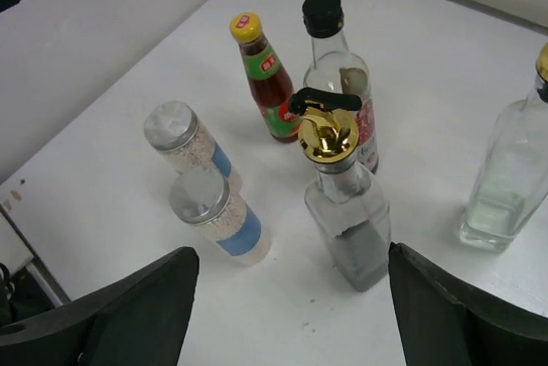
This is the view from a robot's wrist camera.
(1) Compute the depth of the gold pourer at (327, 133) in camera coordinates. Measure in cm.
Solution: 22.1 centimeters
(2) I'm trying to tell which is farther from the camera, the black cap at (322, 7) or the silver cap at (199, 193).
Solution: the silver cap
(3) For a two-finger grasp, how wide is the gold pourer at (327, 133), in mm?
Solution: 32 millimeters
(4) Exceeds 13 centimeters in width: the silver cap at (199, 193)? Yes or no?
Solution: no
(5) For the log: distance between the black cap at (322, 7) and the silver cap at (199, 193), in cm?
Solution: 19.2 centimeters
